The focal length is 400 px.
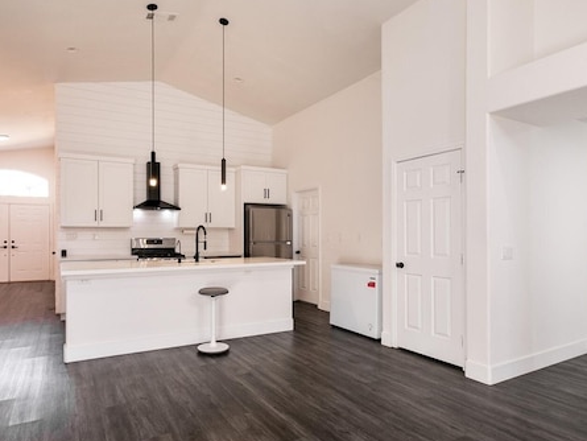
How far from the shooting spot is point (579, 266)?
4.37m

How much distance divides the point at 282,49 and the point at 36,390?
4.68 metres

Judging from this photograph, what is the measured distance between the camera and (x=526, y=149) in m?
3.84

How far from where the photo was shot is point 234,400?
2983 millimetres

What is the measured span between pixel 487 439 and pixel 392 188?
2.57m

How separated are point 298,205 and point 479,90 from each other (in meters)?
4.12

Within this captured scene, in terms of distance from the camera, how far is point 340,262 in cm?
617

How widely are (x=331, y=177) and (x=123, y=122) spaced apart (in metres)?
3.55

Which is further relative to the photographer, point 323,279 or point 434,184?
point 323,279

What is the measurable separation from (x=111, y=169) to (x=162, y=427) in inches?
181

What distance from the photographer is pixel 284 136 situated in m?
7.60

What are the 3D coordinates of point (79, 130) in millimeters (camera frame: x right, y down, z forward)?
(-3393, -1429, 6197)

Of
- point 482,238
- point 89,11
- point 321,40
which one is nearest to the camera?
point 482,238

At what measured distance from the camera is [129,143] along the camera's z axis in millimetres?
6591

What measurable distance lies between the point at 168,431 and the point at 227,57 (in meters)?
4.90

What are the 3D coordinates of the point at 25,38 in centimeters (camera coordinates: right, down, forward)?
(-304, -206, 443)

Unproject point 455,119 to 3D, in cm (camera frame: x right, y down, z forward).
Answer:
(147, -92, 386)

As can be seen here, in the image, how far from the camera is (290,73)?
5.94m

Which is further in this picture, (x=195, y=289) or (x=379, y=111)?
(x=379, y=111)

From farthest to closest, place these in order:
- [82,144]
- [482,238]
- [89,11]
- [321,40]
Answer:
1. [82,144]
2. [321,40]
3. [89,11]
4. [482,238]

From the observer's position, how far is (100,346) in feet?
12.8

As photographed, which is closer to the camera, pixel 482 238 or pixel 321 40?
pixel 482 238

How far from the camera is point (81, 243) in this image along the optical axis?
6083 mm
